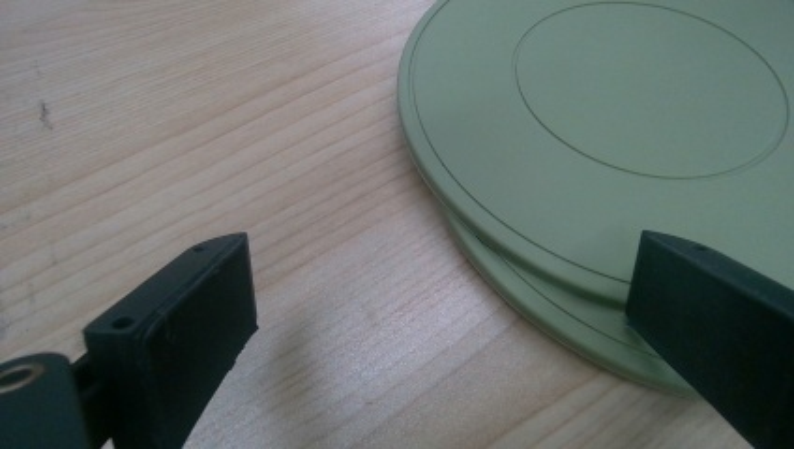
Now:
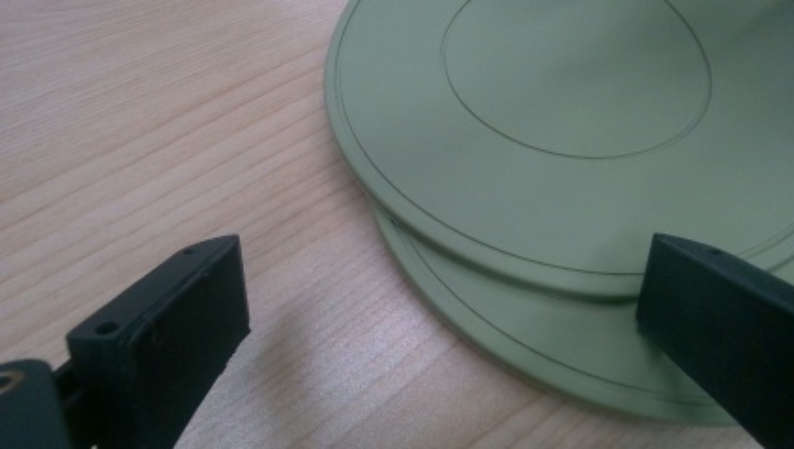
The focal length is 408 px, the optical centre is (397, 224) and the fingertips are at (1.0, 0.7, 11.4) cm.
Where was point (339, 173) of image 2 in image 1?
[402, 159]
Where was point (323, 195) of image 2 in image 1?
[386, 180]
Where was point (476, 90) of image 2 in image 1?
[542, 93]
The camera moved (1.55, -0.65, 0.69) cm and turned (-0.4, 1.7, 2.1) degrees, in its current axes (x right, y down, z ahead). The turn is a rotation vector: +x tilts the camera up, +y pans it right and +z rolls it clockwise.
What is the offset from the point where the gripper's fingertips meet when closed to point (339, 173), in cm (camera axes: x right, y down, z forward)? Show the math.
Match in image 1: (402, 159)
Lens distortion: small
Corrected for the turn = (402, 159) rotated by (0.4, -1.7, -2.1) degrees = (387, 156)
Disparity in x = 387 − 339 = 48 px
Pixels from centre = 387 − 397 = -10 px
Depth = (focal length × move right − pixels from centre × move ahead) / disparity = (408 × 1.55 − (-10) × 0.69) / 48 = (632.4 − (-6.9)) / 48 = 639.3 / 48 = 13.3 cm
Right of the camera = (x − centre x) × depth / focal length = (339 − 397) × 13.3 / 408 = -1.9 cm
Down from the camera = (y − centre y) × depth / focal length = (173 − 224) × 13.3 / 408 = -1.7 cm
Offset = (right, down, depth) − fingertips = (-1.9, -1.7, 13.3) − (1.0, 0.7, 11.4) = (-2.9, -2.4, 1.9) cm
If I closed now, would that point be between the fingertips? no
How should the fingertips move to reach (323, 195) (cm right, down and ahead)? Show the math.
Match in image 1: (386, 180)
Lens distortion: small
Corrected for the turn = (386, 180) rotated by (0.4, -1.7, -2.1) degrees = (372, 178)
Disparity in x = 372 − 323 = 49 px
Pixels from centre = 372 − 397 = -25 px
Depth = (focal length × move right − pixels from centre × move ahead) / disparity = (408 × 1.55 − (-25) × 0.69) / 49 = (632.4 − (-17.25)) / 49 = 649.65 / 49 = 13.3 cm
Right of the camera = (x − centre x) × depth / focal length = (323 − 397) × 13.3 / 408 = -2.4 cm
Down from the camera = (y − centre y) × depth / focal length = (195 − 224) × 13.3 / 408 = -0.9 cm
Offset = (right, down, depth) − fingertips = (-2.4, -0.9, 13.3) − (1.0, 0.7, 11.4) = (-3.4, -1.6, 1.9) cm
If I closed now, would that point be between the fingertips? no
